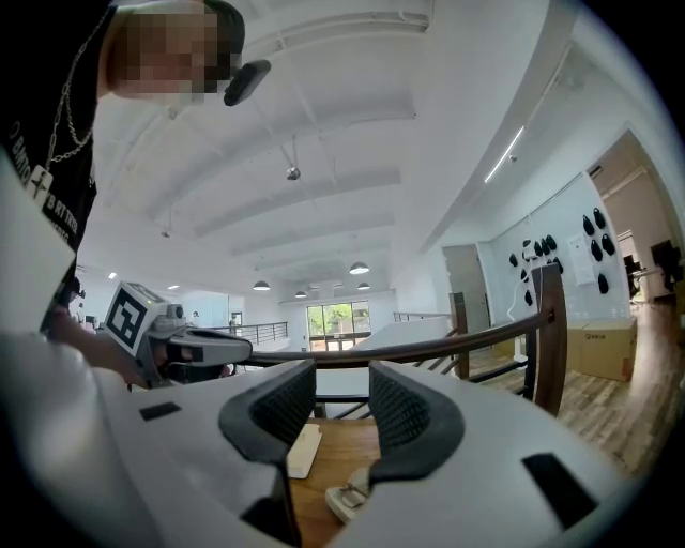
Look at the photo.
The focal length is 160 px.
At what distance from the camera does the spot at (347, 155) appear? (in meters)
2.34 m.
Would the spot at (460, 285) be more than 4.3 m from the camera in this shot?
Nope.
What is the depth value of the spot at (242, 223)? (in meters)
3.60 m.
